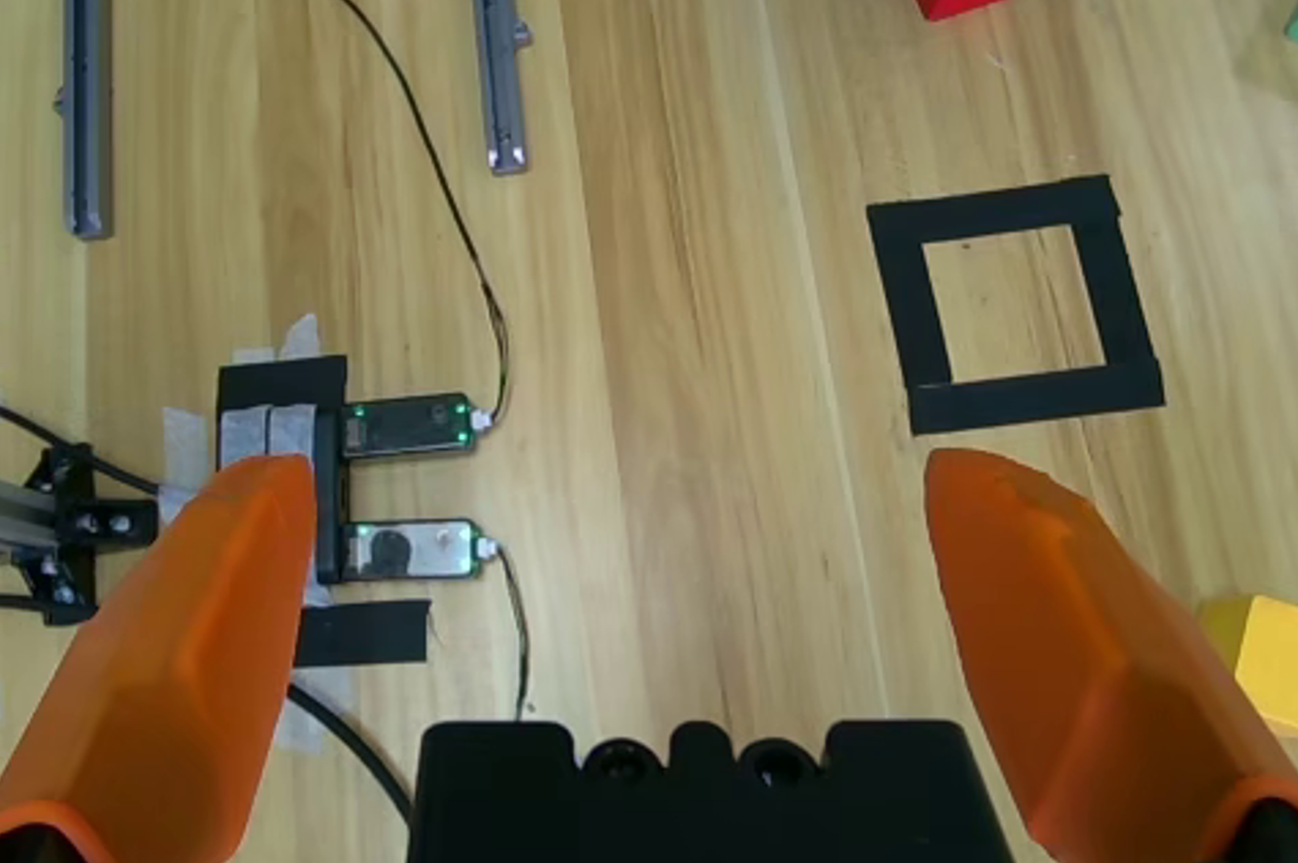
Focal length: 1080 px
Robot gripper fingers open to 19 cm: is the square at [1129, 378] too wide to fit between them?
No.
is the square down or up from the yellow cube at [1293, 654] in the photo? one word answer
Up.
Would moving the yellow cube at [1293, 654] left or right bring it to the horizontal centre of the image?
Left.
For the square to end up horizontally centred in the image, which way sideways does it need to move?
Left.
